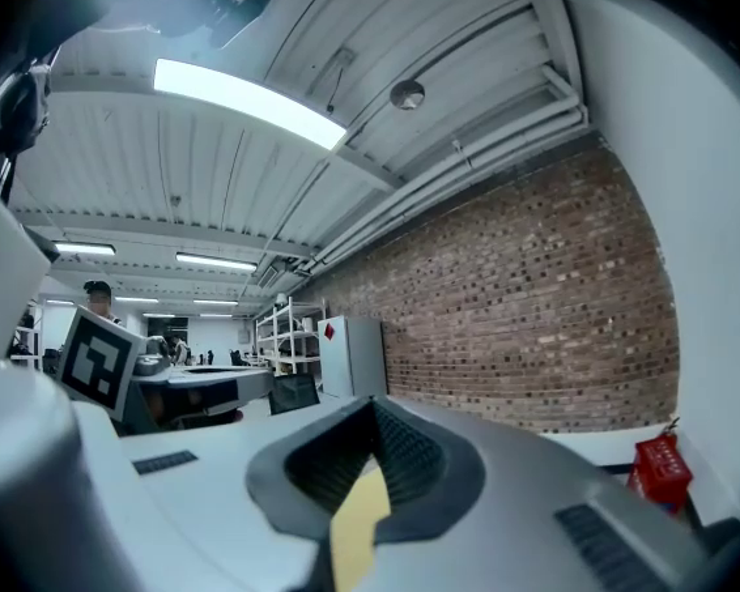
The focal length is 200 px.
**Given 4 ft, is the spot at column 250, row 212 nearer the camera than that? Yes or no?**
No

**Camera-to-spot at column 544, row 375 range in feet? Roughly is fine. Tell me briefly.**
Around 3 ft.

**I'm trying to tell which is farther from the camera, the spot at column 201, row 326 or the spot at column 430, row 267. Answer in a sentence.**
The spot at column 201, row 326 is deeper.

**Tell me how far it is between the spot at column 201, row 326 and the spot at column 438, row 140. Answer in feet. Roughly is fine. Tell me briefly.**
Roughly 21 ft in a straight line.

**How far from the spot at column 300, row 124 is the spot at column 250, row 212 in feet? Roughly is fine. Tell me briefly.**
Close to 5 ft.

